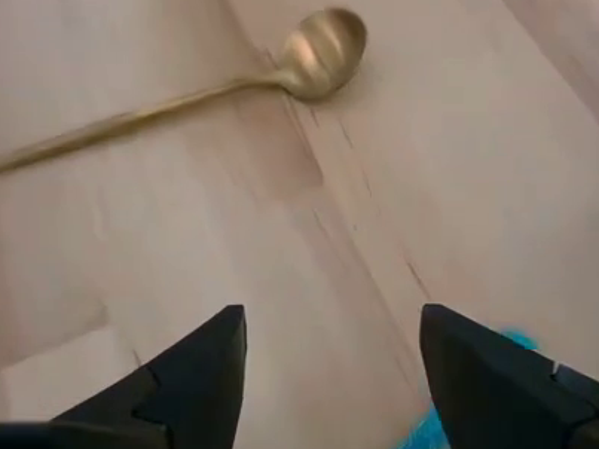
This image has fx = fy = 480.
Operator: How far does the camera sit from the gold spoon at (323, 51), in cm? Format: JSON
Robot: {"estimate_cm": 19.8}
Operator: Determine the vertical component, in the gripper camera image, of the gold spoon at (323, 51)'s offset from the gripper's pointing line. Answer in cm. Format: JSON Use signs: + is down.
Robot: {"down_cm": -5.8}
